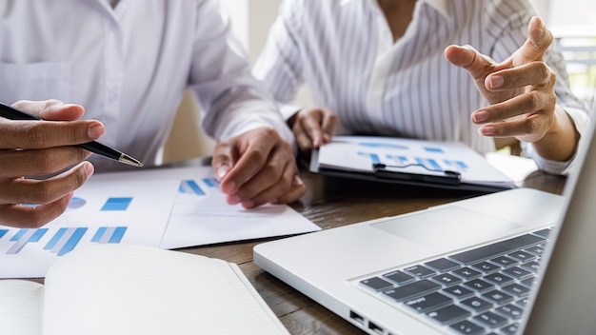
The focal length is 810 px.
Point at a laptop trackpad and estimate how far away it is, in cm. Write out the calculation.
Pixel: (447, 226)
Edge pixels: (371, 225), (520, 226)
Size in the image = sqrt((520 - 371)**2 + (226 - 225)**2) = 149 px
Real size ~ 12.6 cm
Distance = focal length * real size / size in the image = 810 * 12.6 / 149 = 68.5 cm
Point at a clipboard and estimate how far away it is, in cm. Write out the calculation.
Pixel: (409, 168)
Edge pixels: (312, 153), (514, 184)
Size in the image = sqrt((514 - 312)**2 + (184 - 153)**2) = 204 px
Real size ~ 21.7 cm
Distance = focal length * real size / size in the image = 810 * 21.7 / 204 = 86.2 cm
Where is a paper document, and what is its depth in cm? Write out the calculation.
Pixel: (408, 159)
Edge pixels: (319, 149), (511, 180)
Size in the image = sqrt((511 - 319)**2 + (180 - 149)**2) = 194 px
Real size ~ 22.0 cm
Distance = focal length * real size / size in the image = 810 * 22.0 / 194 = 91.9 cm
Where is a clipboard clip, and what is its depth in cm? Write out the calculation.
Pixel: (416, 176)
Edge pixels: (373, 169), (460, 179)
Size in the image = sqrt((460 - 373)**2 + (179 - 169)**2) = 88 px
Real size ~ 9.1 cm
Distance = focal length * real size / size in the image = 810 * 9.1 / 88 = 83.8 cm
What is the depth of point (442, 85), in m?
1.170
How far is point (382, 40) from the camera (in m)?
1.209
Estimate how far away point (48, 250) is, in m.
0.677
